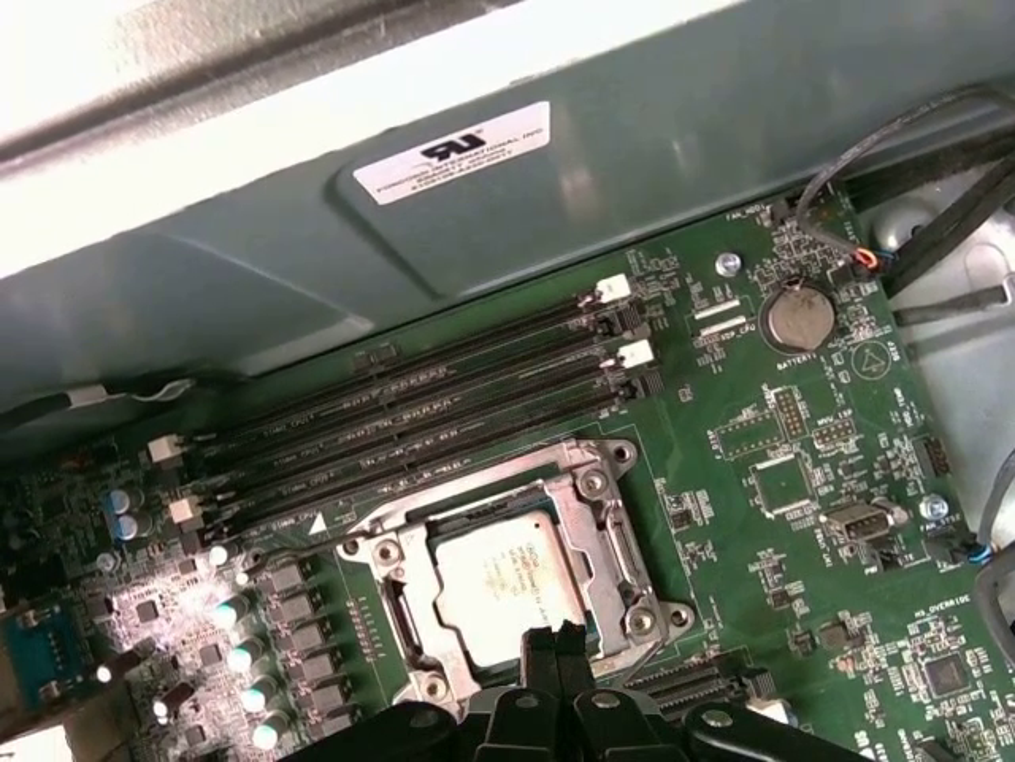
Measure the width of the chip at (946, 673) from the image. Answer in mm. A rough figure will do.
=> Just about 12 millimeters.
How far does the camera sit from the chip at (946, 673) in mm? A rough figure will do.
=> Maybe 198 millimeters.
